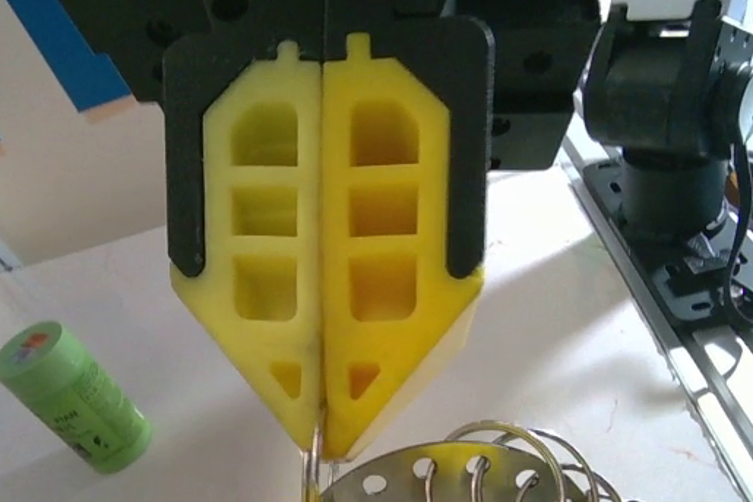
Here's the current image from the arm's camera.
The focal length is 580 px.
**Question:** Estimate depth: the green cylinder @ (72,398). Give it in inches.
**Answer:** 14.3 in

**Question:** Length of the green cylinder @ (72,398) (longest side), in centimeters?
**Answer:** 11.5 cm

